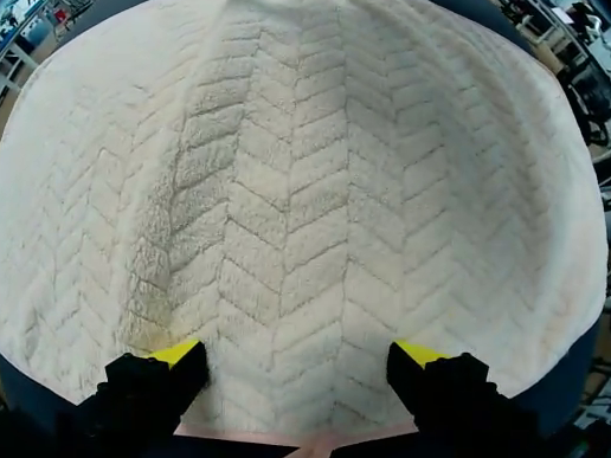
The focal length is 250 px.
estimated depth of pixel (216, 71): 10.7 centimeters
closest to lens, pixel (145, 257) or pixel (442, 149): pixel (145, 257)
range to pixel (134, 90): 10.5 centimeters
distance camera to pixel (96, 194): 9.5 centimeters
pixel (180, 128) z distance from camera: 10.0 centimeters
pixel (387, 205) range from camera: 10.6 centimeters
